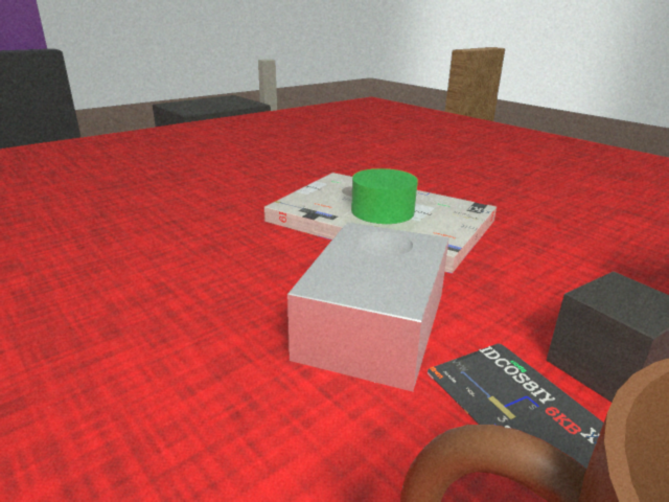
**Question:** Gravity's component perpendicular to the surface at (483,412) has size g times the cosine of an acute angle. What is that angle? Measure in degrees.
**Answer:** 0

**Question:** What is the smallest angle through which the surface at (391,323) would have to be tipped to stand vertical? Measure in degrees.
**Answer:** 0

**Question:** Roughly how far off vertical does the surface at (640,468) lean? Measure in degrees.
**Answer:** 0

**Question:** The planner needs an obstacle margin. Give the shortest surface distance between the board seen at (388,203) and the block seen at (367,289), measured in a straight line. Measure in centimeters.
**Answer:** 3.4

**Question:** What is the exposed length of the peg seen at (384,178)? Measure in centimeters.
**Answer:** 3.0

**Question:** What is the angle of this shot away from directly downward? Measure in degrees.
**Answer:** 63

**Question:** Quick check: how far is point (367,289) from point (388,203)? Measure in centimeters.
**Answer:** 15.3

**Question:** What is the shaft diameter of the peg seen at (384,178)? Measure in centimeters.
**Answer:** 5.5

